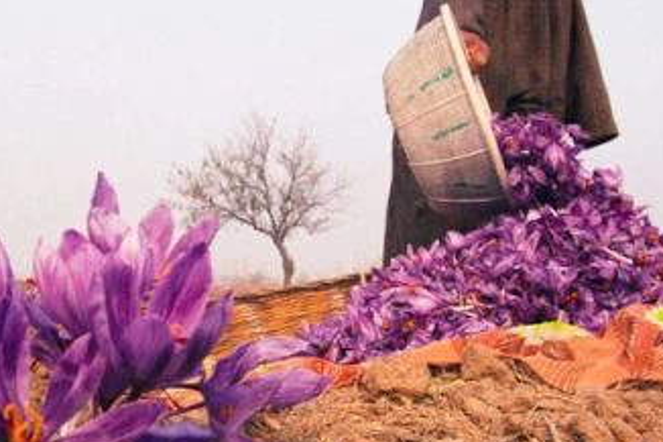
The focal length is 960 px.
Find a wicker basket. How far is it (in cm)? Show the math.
Position in the image: (446, 123)
Edges: (419, 29), (472, 214)
Apparent size = sqrt((472 - 419)^2 + (214 - 29)^2) = 192 px
True size: about 44.2 cm
Distance from the camera = focal length * true size / apparent size = 960 * 44.2 / 192 = 221.0 cm
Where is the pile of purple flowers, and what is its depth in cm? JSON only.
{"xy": [541, 261], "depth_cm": 205.1}
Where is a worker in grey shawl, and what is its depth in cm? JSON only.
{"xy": [517, 11], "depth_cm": 273.2}
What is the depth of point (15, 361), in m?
0.75
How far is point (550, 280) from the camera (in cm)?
199.2
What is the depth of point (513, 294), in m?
2.03
